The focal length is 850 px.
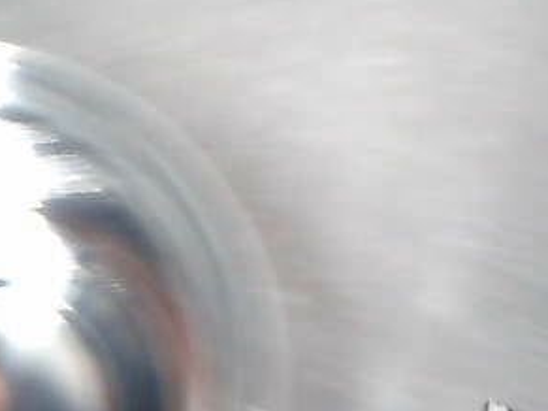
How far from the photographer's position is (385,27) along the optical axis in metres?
0.46

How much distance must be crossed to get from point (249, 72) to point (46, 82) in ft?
0.61

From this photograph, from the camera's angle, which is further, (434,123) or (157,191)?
(434,123)

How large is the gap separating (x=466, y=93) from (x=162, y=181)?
0.23 m

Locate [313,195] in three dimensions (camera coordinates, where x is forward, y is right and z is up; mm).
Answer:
(421, 19, 5)

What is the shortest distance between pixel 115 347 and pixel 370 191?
0.517ft

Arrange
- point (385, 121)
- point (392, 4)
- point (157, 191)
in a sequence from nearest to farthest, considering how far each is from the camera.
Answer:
point (157, 191) < point (385, 121) < point (392, 4)

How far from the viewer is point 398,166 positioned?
1.416ft

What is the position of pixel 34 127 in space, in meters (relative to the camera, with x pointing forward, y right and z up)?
(0.283, -0.080, 0.026)

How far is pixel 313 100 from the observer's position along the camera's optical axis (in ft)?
1.45

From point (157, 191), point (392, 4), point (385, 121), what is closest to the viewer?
point (157, 191)

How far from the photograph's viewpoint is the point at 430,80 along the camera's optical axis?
1.486ft

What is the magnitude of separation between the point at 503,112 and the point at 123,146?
0.24 metres

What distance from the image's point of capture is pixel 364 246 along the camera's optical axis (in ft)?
1.36

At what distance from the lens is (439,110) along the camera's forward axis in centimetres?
44.6

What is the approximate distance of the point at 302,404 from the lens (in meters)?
0.38

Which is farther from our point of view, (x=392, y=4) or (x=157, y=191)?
(x=392, y=4)

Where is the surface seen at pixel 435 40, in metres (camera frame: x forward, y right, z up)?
(0.463, 0.085, 0.087)

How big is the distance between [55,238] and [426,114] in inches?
8.32

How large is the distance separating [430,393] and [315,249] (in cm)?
8.5

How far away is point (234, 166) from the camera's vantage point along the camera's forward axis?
16.65 inches

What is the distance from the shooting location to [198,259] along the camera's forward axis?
0.888 ft
